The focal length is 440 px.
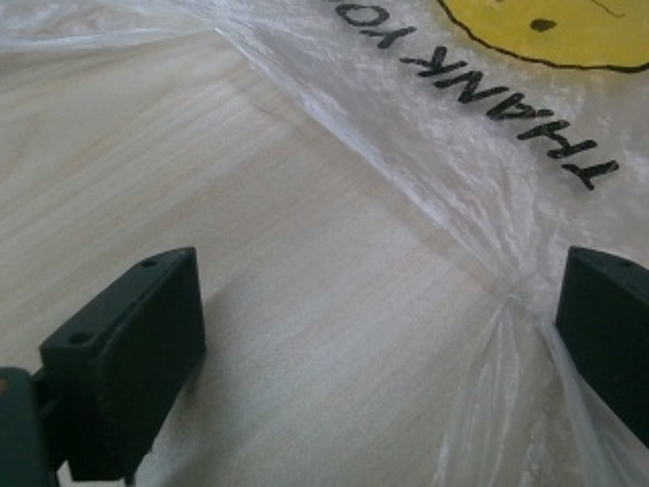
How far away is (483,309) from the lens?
12.6cm

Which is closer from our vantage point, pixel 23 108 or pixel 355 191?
pixel 355 191

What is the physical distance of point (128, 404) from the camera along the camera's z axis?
71 mm

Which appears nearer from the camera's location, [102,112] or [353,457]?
[353,457]

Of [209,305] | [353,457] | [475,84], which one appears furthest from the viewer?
[475,84]

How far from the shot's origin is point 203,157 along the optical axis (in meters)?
0.16

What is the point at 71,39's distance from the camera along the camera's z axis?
18.1 centimetres

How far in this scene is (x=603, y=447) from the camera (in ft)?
0.29

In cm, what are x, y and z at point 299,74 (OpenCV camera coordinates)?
(-1.0, -6.6, 17.1)

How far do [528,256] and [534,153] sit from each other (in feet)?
0.13

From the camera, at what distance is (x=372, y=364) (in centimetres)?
12.0

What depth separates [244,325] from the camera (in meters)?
0.13

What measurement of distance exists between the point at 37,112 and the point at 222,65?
0.07m

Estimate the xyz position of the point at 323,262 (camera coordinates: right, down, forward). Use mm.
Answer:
(0, 6, 135)

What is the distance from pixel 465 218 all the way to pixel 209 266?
8.2 cm

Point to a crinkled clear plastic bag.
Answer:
(534,130)

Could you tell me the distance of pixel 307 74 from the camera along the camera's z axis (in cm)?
17.0

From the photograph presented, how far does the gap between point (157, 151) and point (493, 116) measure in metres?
0.12
